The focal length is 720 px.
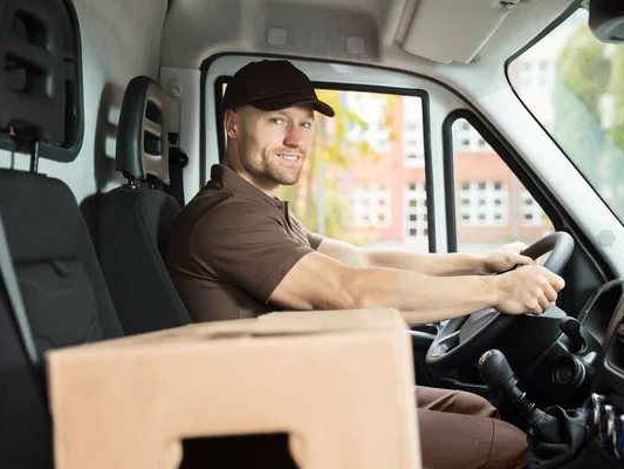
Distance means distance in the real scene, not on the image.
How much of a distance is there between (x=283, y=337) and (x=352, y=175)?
5.73 m

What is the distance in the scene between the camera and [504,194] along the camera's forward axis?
3.09 m

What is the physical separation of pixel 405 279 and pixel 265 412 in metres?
0.99

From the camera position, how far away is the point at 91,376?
65 centimetres

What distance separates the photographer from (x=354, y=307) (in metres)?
1.55

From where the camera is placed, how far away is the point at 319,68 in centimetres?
253

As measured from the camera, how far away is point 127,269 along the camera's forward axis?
170 centimetres

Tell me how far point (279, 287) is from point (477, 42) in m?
1.10

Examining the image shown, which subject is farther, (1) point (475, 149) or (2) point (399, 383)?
(1) point (475, 149)

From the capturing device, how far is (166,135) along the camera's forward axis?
7.10 feet

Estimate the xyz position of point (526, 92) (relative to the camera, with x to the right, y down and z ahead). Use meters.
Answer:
(0.69, -0.46, 2.34)

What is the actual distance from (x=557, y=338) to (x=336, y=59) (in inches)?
51.7

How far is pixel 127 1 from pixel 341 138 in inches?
126

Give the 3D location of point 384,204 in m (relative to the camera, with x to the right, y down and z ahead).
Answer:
(0.96, -0.39, 9.49)

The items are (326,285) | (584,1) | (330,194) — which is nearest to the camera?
(326,285)

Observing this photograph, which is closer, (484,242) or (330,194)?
(484,242)

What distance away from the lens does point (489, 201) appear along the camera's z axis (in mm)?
5185

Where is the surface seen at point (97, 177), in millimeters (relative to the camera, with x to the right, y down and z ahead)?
(-548, -145, 1837)

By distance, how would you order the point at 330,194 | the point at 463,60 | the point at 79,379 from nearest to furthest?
the point at 79,379 < the point at 463,60 < the point at 330,194

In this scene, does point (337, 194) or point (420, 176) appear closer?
point (420, 176)

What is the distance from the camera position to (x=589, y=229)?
2080mm

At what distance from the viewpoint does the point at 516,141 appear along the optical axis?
228 centimetres

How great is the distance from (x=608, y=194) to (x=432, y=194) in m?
0.66
